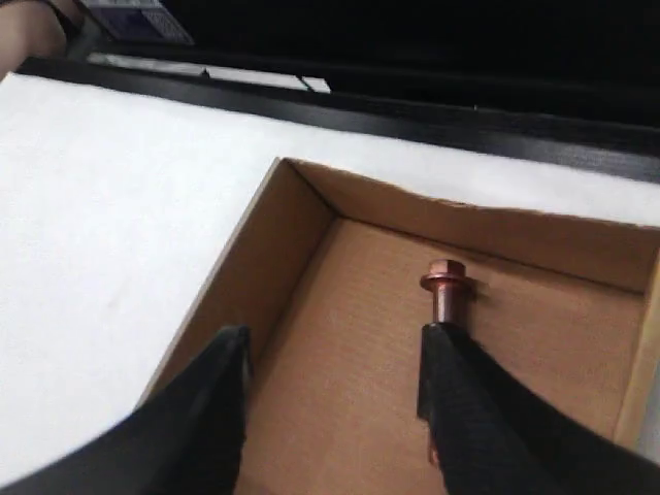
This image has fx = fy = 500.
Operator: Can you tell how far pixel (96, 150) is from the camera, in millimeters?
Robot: roughly 401 millimeters
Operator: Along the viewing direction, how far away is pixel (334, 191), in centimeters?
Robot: roughly 23.4 centimeters
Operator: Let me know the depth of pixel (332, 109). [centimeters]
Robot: roughly 30.8 centimeters
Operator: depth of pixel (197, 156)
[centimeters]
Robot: roughly 34.4 centimeters
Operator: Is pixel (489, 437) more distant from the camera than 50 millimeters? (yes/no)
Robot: yes
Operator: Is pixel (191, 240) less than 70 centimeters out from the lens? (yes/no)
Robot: yes
